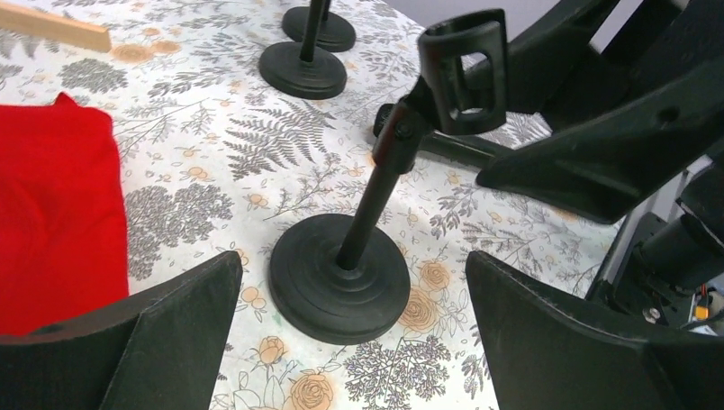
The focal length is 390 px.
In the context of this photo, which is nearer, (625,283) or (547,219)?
(625,283)

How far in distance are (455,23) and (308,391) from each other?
0.225 m

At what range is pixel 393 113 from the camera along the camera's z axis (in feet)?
0.642

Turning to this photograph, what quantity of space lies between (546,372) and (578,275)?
35.0cm

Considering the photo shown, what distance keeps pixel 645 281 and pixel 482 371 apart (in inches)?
8.91

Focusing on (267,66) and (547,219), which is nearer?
(547,219)

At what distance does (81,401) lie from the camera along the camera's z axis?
6.3 centimetres

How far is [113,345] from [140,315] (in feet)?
0.036

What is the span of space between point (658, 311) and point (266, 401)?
36.9 centimetres

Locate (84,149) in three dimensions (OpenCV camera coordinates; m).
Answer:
(-0.209, -0.042, 0.288)

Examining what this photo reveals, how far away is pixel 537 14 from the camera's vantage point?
2.176 ft

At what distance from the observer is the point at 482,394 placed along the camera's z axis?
0.910 feet

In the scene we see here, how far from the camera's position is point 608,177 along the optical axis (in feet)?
0.603

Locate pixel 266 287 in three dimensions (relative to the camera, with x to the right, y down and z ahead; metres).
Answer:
(-0.070, 0.061, 0.287)

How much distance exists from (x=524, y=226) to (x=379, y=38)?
0.400 m

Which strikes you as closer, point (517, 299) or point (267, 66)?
point (517, 299)

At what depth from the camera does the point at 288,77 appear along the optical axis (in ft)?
1.495

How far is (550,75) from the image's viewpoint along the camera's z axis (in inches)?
8.91

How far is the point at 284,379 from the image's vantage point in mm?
247

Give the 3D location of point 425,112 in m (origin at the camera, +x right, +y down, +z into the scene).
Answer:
(0.030, -0.044, 0.183)

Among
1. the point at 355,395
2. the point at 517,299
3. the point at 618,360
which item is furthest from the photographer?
the point at 355,395

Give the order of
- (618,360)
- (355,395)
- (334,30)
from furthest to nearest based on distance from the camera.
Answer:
1. (334,30)
2. (355,395)
3. (618,360)

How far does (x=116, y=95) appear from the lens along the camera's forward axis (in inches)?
14.94
